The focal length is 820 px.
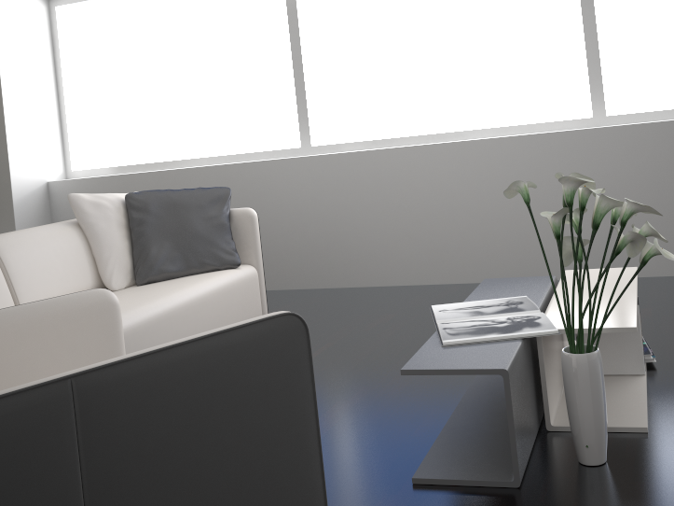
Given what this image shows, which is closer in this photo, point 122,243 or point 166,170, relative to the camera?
point 122,243

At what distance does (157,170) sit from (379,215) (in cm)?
184

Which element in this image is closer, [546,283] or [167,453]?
[167,453]

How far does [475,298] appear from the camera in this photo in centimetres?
313

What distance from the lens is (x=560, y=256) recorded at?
230cm

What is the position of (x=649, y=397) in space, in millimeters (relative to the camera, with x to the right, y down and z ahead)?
(1042, 475, 2806)

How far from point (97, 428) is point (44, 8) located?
564cm

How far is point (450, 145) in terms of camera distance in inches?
196

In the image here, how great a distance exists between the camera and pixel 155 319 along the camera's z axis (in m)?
3.37

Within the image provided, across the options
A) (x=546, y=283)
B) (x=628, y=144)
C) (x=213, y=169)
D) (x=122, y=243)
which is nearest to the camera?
(x=546, y=283)

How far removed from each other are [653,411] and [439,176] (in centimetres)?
258

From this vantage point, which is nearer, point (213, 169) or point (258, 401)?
point (258, 401)

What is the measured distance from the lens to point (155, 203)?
4.14m

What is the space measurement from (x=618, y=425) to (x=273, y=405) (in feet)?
4.70

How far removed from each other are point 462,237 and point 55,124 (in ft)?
10.8

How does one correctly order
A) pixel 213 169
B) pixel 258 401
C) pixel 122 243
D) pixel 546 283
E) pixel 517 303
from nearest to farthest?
pixel 258 401
pixel 517 303
pixel 546 283
pixel 122 243
pixel 213 169

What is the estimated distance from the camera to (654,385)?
115 inches

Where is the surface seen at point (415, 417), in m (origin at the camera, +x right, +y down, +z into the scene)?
(0.27, 0.55, 2.89)

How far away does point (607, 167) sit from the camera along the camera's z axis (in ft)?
15.2

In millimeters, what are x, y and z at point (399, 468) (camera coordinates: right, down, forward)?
(183, 613, 2493)

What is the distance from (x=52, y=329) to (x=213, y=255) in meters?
2.13

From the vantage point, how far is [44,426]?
4.09 feet

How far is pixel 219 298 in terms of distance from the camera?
3860 millimetres
